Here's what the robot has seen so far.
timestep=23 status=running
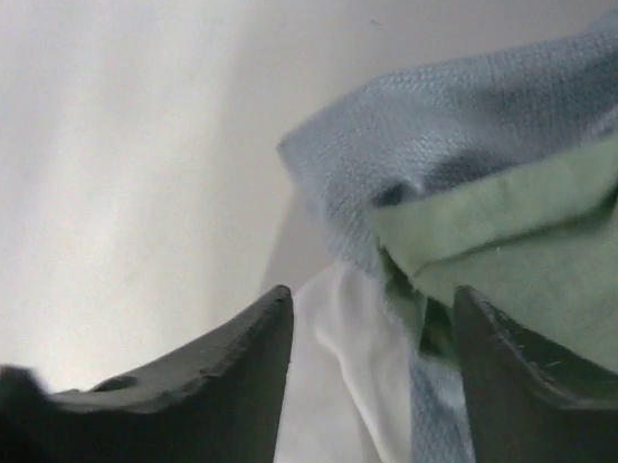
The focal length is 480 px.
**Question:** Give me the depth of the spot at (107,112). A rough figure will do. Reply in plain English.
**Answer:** Close to 49 cm.

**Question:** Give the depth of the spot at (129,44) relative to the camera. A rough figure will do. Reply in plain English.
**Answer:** It's about 49 cm away.

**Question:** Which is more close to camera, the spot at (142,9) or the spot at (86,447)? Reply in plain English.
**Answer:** Should be the spot at (86,447).

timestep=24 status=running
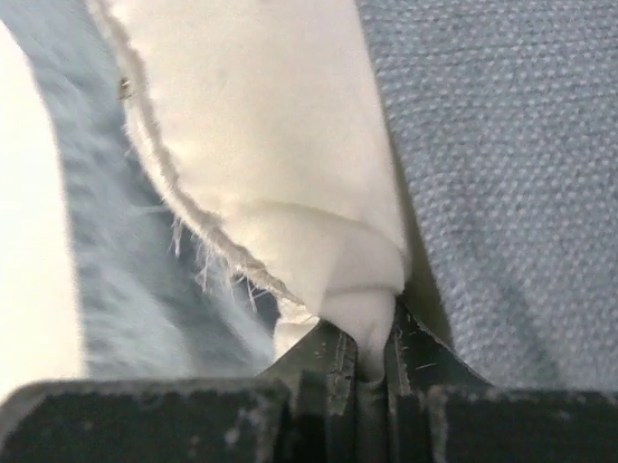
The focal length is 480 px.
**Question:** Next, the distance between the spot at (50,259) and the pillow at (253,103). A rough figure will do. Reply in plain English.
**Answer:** roughly 31 cm

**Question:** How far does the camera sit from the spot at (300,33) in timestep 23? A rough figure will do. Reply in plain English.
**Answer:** Depth: 45 cm.

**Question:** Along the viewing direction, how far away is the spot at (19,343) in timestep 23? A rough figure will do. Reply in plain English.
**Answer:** It's 50 cm away.

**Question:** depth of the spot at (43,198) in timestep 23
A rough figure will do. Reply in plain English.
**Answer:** I'd estimate 50 cm.

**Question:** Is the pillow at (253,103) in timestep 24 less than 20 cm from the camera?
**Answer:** Yes.

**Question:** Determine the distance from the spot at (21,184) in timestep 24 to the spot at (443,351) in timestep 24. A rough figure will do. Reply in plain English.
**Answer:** Estimated: 36 cm.

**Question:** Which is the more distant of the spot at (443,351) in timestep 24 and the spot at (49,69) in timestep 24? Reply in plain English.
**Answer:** The spot at (49,69) in timestep 24 is the farther one.

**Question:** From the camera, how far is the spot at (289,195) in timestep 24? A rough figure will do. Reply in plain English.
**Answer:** The camera is 12 cm from the spot at (289,195) in timestep 24.

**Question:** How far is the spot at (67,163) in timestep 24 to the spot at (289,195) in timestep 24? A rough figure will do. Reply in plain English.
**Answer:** Estimated: 27 cm.

